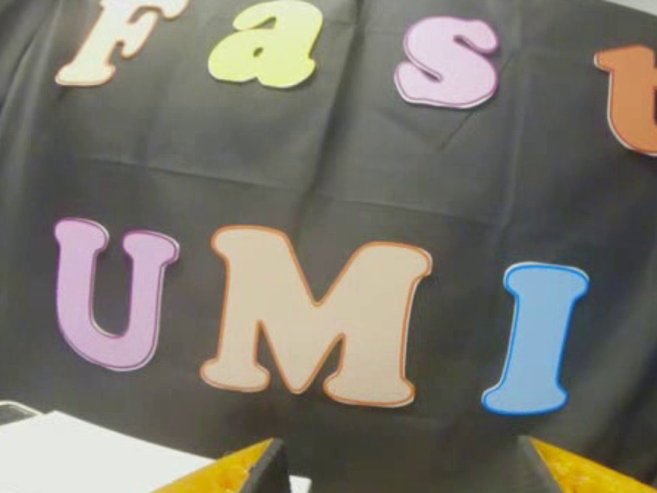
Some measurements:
(1) Where along the depth axis is pixel (x=150, y=72), counting from the camera in cm?
Solution: 82.9 cm
(2) For the log: distance between pixel (x=415, y=294) and pixel (x=467, y=55) in cm?
Solution: 53.0 cm
(3) Pixel (x=192, y=276) from pixel (x=192, y=200), distance in cm?
Solution: 14.9 cm
(4) what is distance of pixel (x=415, y=294) to the camera
(Unit: cm)
Solution: 77.9 cm
(5) How far away does pixel (x=467, y=55) sit from the point where this was shot in cm?
Solution: 81.5 cm
(6) What's the depth of pixel (x=192, y=200) in this frame in cm?
Solution: 80.0 cm
(7) what depth is pixel (x=531, y=304) at
(Unit: cm)
Solution: 75.9 cm
